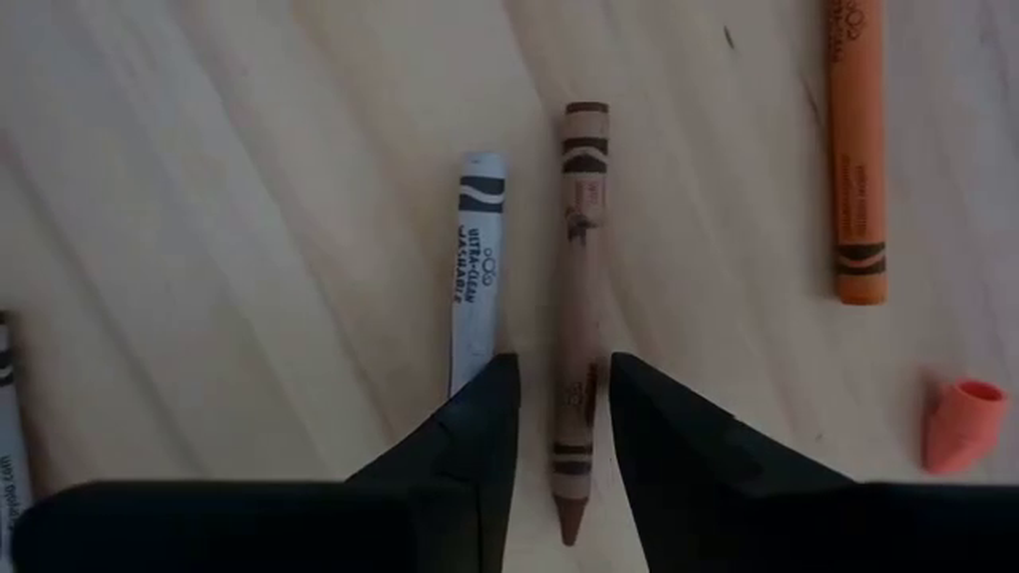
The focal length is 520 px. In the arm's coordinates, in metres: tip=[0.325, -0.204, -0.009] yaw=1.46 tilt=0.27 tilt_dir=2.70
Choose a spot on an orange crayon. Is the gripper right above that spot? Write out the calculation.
Orange crayon: pixel (855, 152)
Spot straight below the gripper: (564, 376)
Error right in the image ≈ 0.053 m
Error up in the image ≈ 0.045 m
Image right, in the arm's axes = (cos(yaw), sin(yaw)) = (cos(1.46), sin(1.46)) = (0.111, 0.994)
Image up, in the arm's axes = (-sin(yaw), cos(yaw)) = (-0.994, 0.111)
Move = error right · image right + error up · image up = 0.053 · (0.111, 0.994) + 0.045 · (-0.994, 0.111) = (-0.039, 0.058) m
Target = tip + move = (0.325, -0.204) + (-0.039, 0.058) = (0.286, -0.146) m
Distance to move = √((-0.039)² + 0.058²) = 0.070 m
Lined up (within 0.02 m)? 0.070 ≥ 0.02, so no
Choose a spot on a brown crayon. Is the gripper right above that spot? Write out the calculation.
Brown crayon: pixel (581, 287)
Spot straight below the gripper: (564, 376)
Error right in the image ≈ 0.001 m
Error up in the image ≈ 0.020 m
Image right, in the arm's axes = (cos(yaw), sin(yaw)) = (cos(1.46), sin(1.46)) = (0.111, 0.994)
Image up, in the arm's axes = (-sin(yaw), cos(yaw)) = (-0.994, 0.111)
Move = error right · image right + error up · image up = 0.001 · (0.111, 0.994) + 0.020 · (-0.994, 0.111) = (-0.020, 0.003) m
Target = tip + move = (0.325, -0.204) + (-0.020, 0.003) = (0.305, -0.201) m
Distance to move = √((-0.020)² + 0.003²) = 0.02022 m
Lined up (within 0.02 m)? 0.02022 ≥ 0.02, so no
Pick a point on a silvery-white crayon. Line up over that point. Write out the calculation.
Silvery-white crayon: pixel (475, 263)
Spot straight below the gripper: (564, 376)
Error right in the image ≈ -0.019 m
Error up in the image ≈ 0.025 m
Image right, in the arm's axes = (cos(yaw), sin(yaw)) = (cos(1.46), sin(1.46)) = (0.111, 0.994)
Image up, in the arm's axes = (-sin(yaw), cos(yaw)) = (-0.994, 0.111)
Move = error right · image right + error up · image up = -0.019 · (0.111, 0.994) + 0.025 · (-0.994, 0.111) = (-0.027, -0.016) m
Target = tip + move = (0.325, -0.204) + (-0.027, -0.016) = (0.298, -0.220) m
Distance to move = √((-0.027)² + (-0.016)²) = 0.031 m
Already lined up (within 0.02 m)? 0.031 ≥ 0.02, so no
